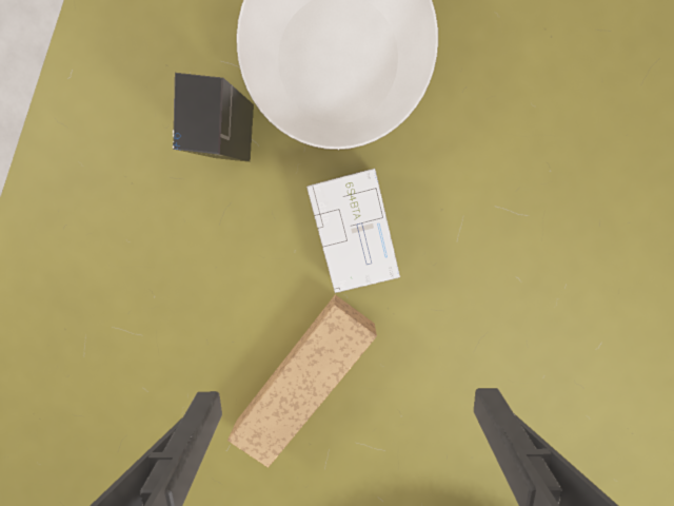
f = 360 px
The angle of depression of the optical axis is 79°.
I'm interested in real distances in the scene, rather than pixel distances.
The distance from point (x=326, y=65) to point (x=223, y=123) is 9.1 cm.
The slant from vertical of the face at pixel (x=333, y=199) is 90°.
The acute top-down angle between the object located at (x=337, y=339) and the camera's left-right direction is 53°.
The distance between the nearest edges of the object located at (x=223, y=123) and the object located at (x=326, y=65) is 0.5 cm.
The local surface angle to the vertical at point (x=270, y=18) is 46°.
